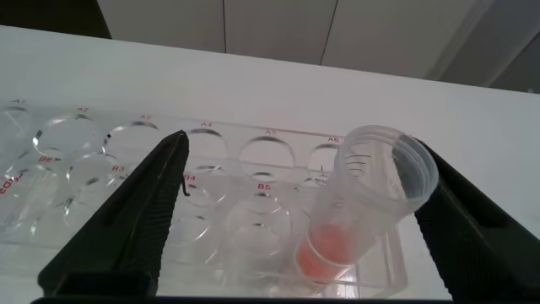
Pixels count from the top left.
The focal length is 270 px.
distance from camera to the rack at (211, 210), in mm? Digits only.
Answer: 140
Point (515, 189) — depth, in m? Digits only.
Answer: 0.226
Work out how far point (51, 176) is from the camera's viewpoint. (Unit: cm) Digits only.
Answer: 13.4
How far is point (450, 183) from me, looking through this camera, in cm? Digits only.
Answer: 8.8
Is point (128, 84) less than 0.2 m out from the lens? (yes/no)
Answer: no
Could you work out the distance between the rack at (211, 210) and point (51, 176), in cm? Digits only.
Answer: 8.1
